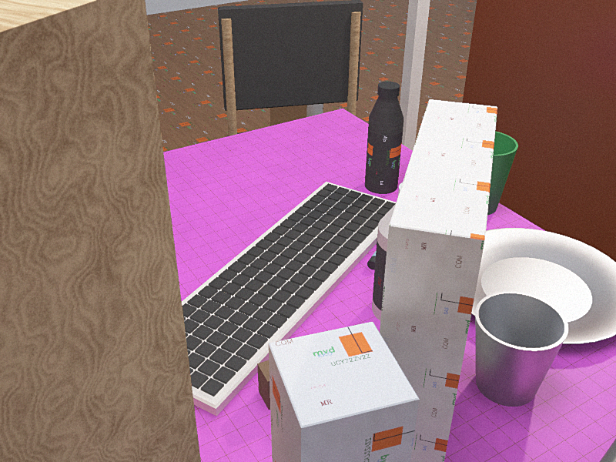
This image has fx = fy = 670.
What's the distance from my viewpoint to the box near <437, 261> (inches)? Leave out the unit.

16.2

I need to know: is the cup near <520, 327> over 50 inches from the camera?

No.

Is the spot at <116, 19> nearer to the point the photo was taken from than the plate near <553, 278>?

Yes.

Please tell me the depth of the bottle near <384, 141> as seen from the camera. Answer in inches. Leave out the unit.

37.3

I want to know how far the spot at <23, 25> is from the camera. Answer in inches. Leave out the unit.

9.0

